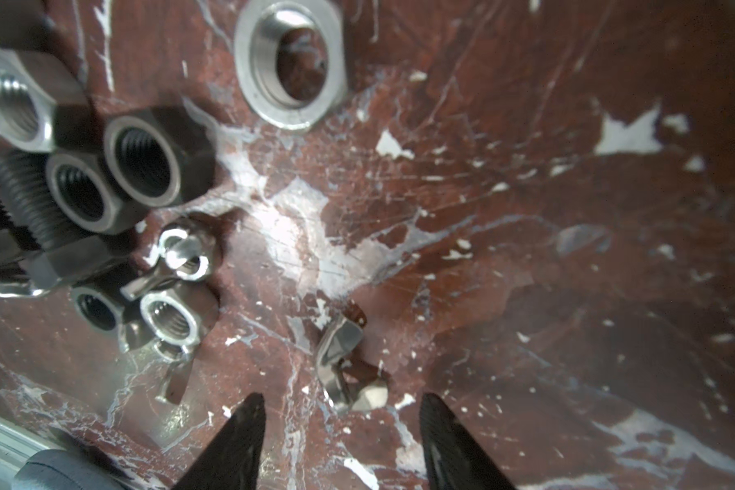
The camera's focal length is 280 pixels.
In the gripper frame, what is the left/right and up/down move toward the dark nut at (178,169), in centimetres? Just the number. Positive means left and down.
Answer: +4.0, -7.2
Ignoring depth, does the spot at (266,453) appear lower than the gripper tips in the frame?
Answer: yes
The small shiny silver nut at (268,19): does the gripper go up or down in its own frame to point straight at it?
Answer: up
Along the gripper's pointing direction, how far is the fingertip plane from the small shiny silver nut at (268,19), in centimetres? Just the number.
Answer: 0.7
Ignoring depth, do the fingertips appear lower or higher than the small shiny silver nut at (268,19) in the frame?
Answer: lower
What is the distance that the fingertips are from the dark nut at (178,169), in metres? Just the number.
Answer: 0.083
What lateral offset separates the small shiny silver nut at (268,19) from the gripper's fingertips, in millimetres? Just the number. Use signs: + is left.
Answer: +13
